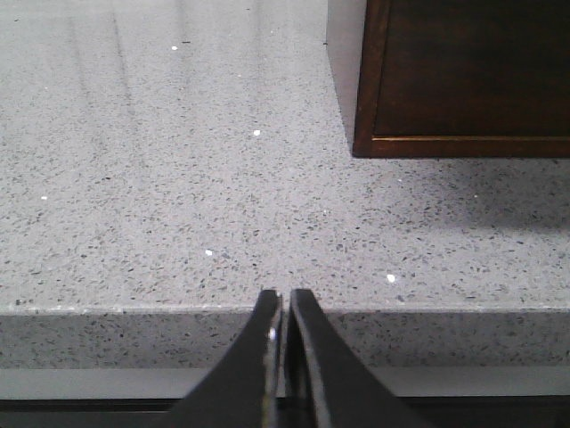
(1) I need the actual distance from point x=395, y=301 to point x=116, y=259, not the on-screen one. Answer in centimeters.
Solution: 12.9 cm
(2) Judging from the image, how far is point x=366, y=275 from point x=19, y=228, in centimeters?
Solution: 17.7 cm
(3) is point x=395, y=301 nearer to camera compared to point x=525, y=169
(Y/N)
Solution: Y
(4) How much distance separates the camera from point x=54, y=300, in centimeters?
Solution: 18.8 cm
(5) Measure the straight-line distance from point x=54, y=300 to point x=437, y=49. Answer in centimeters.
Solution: 22.8 cm
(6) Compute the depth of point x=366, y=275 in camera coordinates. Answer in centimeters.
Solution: 19.7 cm
